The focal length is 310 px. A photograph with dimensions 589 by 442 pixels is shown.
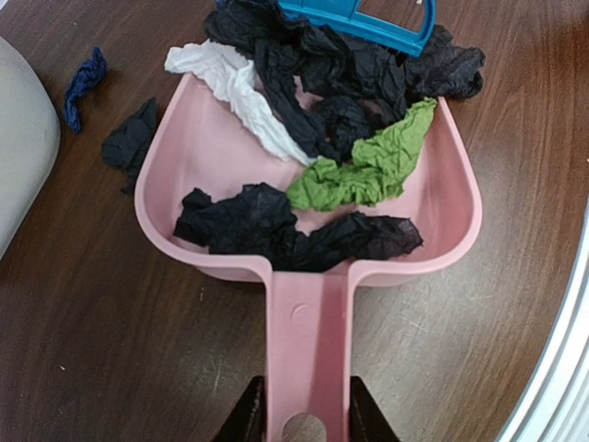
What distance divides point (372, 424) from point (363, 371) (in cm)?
10.0

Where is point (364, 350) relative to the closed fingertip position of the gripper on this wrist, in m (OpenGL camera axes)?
(0.033, -0.013, -0.065)

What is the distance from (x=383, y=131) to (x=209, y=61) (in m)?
0.096

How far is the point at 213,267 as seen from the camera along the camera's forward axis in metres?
0.094

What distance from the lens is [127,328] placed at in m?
0.162

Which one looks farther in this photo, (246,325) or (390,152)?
(246,325)

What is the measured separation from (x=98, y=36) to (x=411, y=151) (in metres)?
0.263

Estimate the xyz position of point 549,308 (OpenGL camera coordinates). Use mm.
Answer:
(165, -53, -157)

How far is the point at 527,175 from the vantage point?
167 millimetres

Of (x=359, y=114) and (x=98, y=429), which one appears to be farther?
(x=98, y=429)

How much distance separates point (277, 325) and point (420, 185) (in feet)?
0.324

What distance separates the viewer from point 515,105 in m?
0.173

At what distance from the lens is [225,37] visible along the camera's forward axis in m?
0.128

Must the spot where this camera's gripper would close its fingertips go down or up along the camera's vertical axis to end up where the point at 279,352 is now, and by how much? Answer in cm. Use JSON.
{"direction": "up", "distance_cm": 1.8}

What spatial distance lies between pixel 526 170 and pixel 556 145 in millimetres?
43

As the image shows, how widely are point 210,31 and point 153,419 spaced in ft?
0.733

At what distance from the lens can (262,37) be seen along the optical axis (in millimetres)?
126

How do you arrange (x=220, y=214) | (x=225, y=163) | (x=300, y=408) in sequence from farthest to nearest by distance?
(x=225, y=163) > (x=220, y=214) > (x=300, y=408)

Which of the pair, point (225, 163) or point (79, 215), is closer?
point (225, 163)

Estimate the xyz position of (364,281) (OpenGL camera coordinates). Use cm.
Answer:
(2.0, -1.7, -9.9)

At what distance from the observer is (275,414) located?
6.9cm

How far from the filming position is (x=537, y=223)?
0.537ft

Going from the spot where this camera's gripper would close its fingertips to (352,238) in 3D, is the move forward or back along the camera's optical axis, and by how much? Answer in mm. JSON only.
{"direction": "forward", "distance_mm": 34}

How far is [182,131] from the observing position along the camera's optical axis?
139 millimetres

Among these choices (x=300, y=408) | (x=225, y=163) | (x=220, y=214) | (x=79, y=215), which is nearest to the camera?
(x=300, y=408)

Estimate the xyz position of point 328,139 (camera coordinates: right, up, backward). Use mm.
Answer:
(12, 41, -136)

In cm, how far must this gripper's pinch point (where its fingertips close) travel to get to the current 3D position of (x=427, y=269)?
5.6
